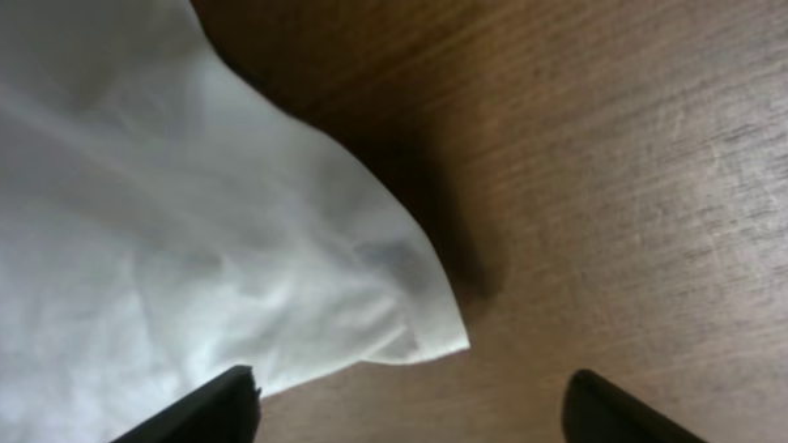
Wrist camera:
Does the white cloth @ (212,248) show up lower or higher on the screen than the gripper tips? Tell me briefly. The white cloth @ (212,248) is higher in the picture.
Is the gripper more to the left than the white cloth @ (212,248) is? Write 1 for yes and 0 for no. 0
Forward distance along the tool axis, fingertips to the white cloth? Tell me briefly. Something like 0.036 m.
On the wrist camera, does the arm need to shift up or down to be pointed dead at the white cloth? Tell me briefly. Direction: up.
